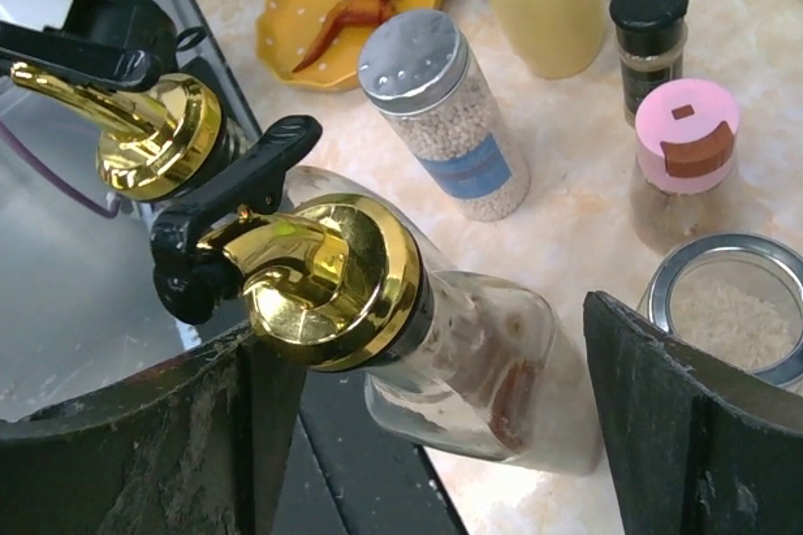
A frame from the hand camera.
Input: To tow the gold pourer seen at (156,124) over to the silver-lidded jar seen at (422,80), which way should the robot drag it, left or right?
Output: right
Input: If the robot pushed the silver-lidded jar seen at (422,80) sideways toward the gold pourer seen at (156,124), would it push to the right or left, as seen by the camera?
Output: left
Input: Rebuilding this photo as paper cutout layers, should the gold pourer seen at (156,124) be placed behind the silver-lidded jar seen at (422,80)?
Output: no
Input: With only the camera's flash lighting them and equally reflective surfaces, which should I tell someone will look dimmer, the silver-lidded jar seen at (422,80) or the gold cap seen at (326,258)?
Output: the silver-lidded jar
